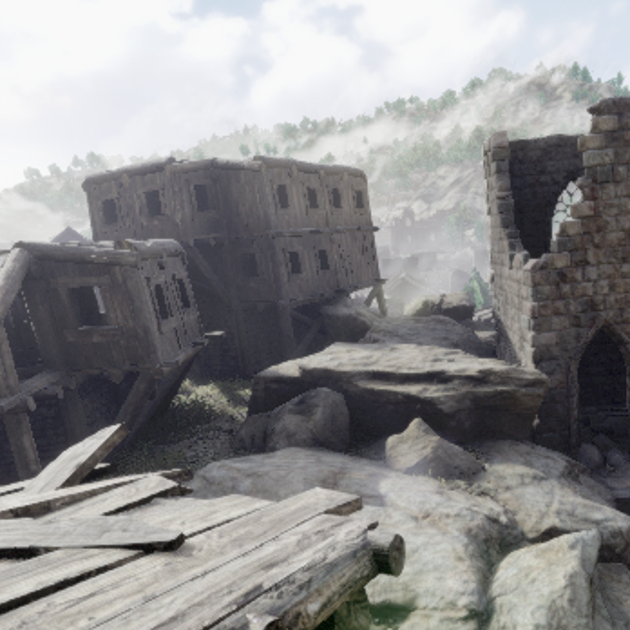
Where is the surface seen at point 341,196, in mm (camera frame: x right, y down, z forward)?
(1484, -5662, 29166)

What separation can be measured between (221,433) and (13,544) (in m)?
13.8

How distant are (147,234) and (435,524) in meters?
18.5

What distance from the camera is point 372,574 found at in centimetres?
386

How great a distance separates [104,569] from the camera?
139 inches

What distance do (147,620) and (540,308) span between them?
14.2 metres

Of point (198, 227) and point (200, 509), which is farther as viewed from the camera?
point (198, 227)

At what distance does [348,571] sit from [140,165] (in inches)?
892

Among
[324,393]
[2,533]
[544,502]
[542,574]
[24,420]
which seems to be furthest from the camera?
[324,393]

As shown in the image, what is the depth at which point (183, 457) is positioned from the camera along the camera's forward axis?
51.7 feet

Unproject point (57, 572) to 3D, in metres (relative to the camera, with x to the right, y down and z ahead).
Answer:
(-1.44, 1.48, 3.41)

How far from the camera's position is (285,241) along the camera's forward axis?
24.9m

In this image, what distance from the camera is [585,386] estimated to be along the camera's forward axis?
67.5 feet

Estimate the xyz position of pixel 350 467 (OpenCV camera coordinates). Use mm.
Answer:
(770, 3198, 11786)

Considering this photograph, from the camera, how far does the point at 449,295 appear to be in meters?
34.0

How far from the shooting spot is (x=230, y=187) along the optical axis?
2494 centimetres

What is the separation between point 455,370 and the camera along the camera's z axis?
14.6 metres

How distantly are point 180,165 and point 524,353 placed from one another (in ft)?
48.4

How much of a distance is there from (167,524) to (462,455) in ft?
30.2

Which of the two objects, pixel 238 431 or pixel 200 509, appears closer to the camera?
pixel 200 509

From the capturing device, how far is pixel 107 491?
5.39 meters

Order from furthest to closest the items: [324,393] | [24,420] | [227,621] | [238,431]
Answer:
1. [238,431]
2. [324,393]
3. [24,420]
4. [227,621]

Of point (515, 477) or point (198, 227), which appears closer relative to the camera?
point (515, 477)
